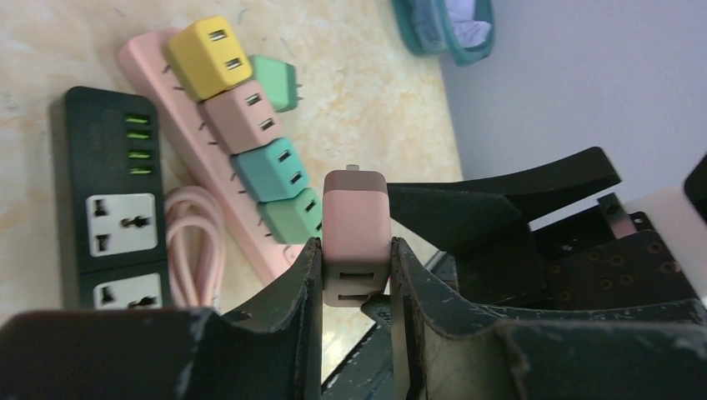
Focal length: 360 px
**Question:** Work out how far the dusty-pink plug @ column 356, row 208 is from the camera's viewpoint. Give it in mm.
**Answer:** 138 millimetres.

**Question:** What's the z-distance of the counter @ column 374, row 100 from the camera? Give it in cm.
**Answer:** 47.7 centimetres.

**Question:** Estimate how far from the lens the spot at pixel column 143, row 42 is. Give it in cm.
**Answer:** 22.5 centimetres.

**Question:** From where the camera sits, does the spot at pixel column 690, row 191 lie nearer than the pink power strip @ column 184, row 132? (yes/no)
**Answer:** Yes.

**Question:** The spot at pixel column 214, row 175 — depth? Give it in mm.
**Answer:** 259 millimetres.

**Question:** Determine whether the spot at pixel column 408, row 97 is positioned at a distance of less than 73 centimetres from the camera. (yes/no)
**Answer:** Yes.

